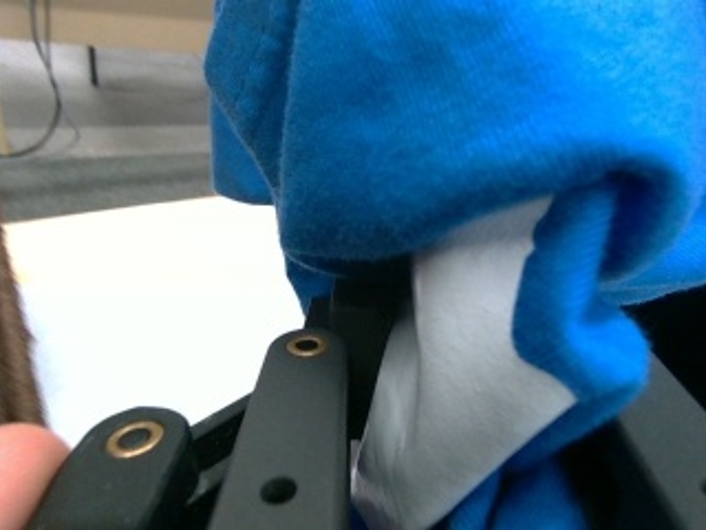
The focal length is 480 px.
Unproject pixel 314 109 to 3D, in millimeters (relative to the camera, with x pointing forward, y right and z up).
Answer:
(61, -5, 20)

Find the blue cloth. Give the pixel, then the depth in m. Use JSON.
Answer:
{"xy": [530, 166], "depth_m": 0.045}

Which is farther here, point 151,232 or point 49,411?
point 151,232

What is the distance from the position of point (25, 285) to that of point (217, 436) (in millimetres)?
330

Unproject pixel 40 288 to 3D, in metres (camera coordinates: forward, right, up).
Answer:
(0.337, -0.214, -0.016)

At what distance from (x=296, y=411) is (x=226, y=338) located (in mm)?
304

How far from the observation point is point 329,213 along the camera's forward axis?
63mm

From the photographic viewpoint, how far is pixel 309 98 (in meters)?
0.06

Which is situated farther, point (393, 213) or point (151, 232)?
point (151, 232)

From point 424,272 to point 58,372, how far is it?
0.31 metres

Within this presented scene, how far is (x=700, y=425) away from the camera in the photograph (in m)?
0.06

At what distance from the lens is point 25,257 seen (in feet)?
1.15

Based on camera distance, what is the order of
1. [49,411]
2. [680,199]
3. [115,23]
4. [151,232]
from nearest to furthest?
[680,199] → [49,411] → [151,232] → [115,23]

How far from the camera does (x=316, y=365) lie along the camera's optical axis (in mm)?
73

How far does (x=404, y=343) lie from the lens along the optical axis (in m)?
0.07

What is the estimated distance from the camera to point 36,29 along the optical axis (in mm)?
1139

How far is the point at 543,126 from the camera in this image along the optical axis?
45mm
